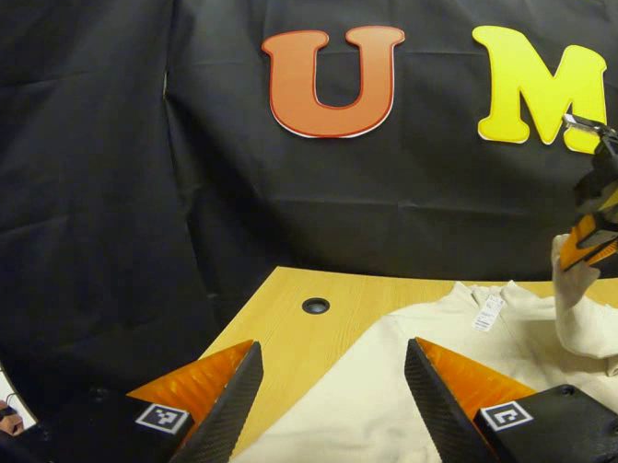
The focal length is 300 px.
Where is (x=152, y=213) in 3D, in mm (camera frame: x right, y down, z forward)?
(-391, -49, 660)

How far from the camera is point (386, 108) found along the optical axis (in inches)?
20.37

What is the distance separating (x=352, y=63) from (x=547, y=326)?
69.6 centimetres

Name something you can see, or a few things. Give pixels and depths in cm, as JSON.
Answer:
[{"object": "cream sweatshirt", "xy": [348, 432], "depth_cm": 26.4}, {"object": "wooden tabletop", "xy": [280, 330], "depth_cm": 47.2}]

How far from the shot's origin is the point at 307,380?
36.0cm

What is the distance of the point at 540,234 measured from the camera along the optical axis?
0.480m

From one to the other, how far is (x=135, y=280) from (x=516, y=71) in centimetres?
101.7

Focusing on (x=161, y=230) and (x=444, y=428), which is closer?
(x=444, y=428)

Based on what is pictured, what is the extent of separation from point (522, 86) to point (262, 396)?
74.1 cm

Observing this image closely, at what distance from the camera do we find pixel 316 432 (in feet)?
0.879

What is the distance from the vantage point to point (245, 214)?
720 mm

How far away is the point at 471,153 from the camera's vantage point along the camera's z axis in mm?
481

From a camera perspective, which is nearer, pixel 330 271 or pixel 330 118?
pixel 330 118

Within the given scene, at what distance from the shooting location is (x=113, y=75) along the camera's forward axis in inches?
18.94

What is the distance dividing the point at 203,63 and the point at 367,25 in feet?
1.282

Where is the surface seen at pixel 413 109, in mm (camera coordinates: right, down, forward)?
(198, -268, 499)

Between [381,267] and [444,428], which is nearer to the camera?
[444,428]

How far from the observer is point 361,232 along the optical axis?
61.6cm
